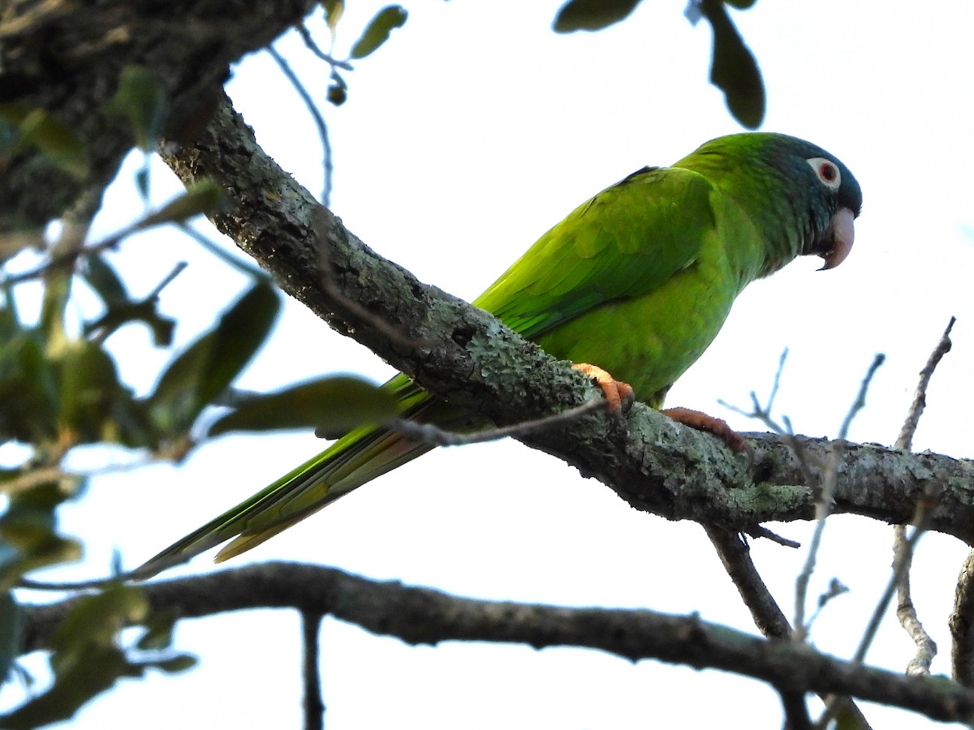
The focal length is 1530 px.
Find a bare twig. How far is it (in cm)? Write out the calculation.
Pixel: (899, 530)
Opposite edges: (907, 672), (951, 316)
Size in pixels = √((951 − 907)² + (672 − 316)²) = 359 px
Physical size ≈ 12.4 cm
Depth = focal length × physical size ÷ size in pixels = 1530 × 12.4 ÷ 359 = 52.8 cm
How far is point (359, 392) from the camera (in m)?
0.320
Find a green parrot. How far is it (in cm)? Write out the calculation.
Pixel: (602, 302)
Opposite edges: (140, 575), (836, 161)
Size in pixels = √((836 − 140)² + (575 − 161)²) = 810 px
Physical size ≈ 32.3 cm
Depth = focal length × physical size ÷ size in pixels = 1530 × 32.3 ÷ 810 = 61.0 cm
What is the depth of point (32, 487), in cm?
31.5
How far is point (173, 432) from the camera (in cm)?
31.0
